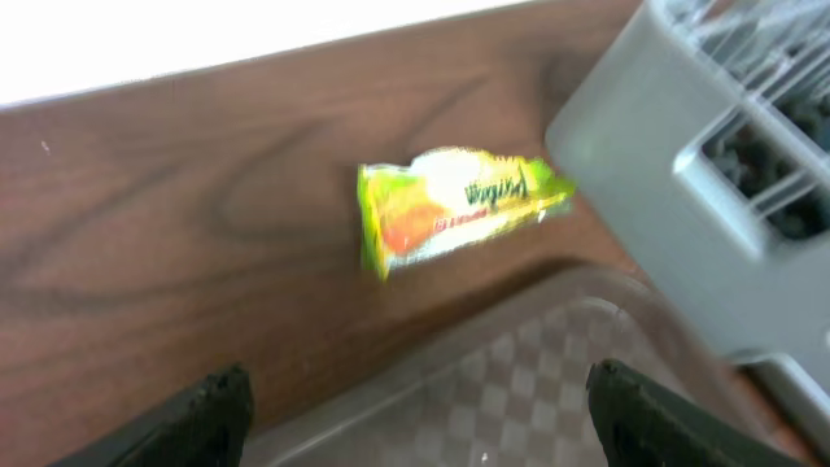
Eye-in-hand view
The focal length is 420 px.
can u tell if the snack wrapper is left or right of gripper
right
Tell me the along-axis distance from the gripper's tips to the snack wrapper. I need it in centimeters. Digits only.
14.6
